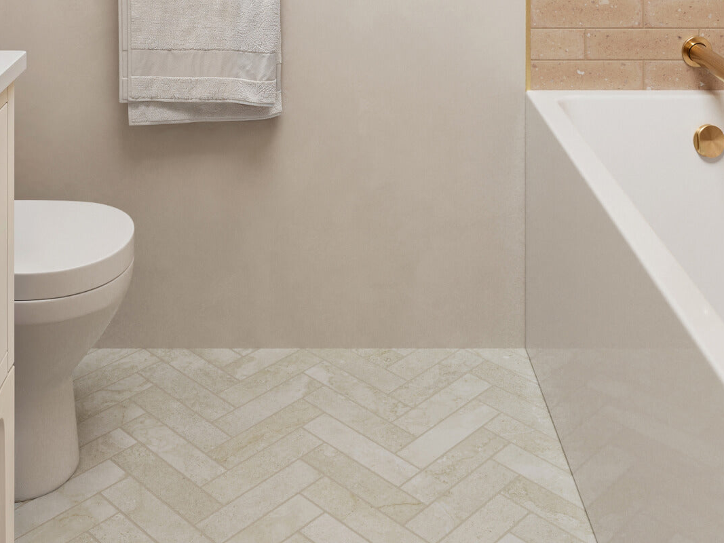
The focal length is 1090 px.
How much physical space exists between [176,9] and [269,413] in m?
0.86

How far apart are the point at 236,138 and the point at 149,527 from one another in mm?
945

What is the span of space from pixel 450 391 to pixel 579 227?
1.93 ft

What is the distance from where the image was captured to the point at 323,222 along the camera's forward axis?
249 centimetres

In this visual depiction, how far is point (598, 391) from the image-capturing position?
180cm

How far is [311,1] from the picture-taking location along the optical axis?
234 cm

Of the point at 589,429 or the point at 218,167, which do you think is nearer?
the point at 589,429

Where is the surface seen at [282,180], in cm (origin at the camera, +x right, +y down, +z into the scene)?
(-18, -20, 246)

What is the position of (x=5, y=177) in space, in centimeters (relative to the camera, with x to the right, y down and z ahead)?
(-44, -12, 134)

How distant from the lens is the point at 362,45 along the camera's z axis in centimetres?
237

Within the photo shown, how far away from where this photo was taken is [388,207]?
248 cm

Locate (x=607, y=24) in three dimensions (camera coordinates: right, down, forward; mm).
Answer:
(534, -539, 2400)

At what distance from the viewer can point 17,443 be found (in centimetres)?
188

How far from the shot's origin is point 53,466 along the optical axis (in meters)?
1.92

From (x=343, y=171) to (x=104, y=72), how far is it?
22.4 inches

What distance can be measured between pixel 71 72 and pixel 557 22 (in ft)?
3.49

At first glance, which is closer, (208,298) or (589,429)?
(589,429)

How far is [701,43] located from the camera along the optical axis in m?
2.36

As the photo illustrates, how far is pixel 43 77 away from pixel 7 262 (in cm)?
111

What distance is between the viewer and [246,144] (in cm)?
243

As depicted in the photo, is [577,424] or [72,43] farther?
[72,43]
